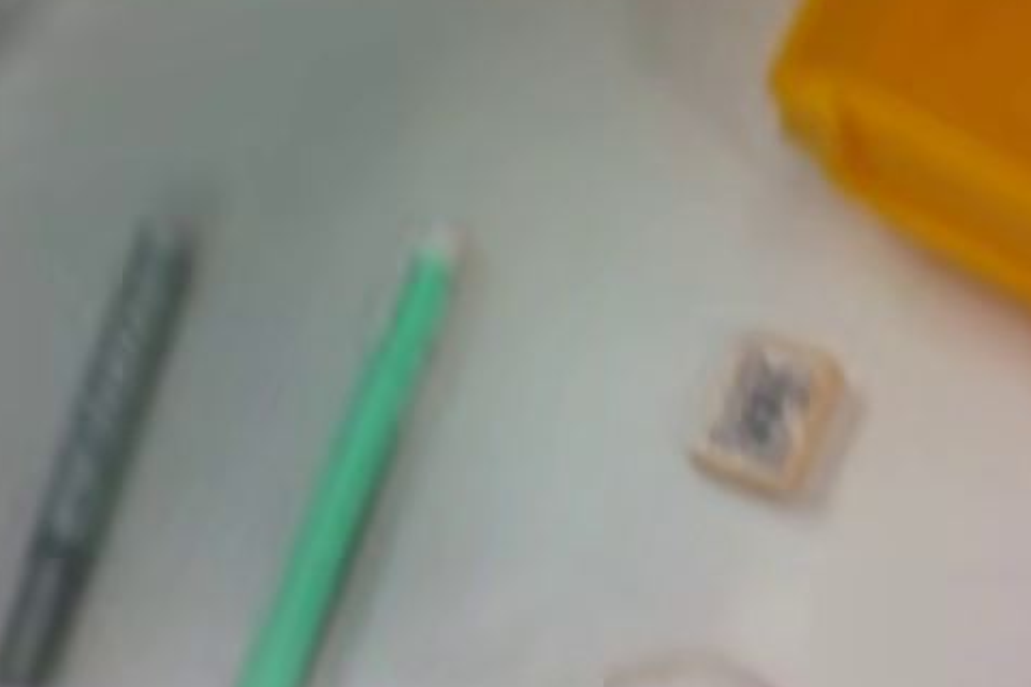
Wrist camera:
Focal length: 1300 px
Give me a length estimate for the beige eraser. Roughly is fine.
approximately 35 mm
Estimate the beige eraser's real width, not how big it looks in the image. Roughly is fine.
approximately 23 mm
So how far away from us is the beige eraser in this picture? Roughly is fine.
approximately 283 mm
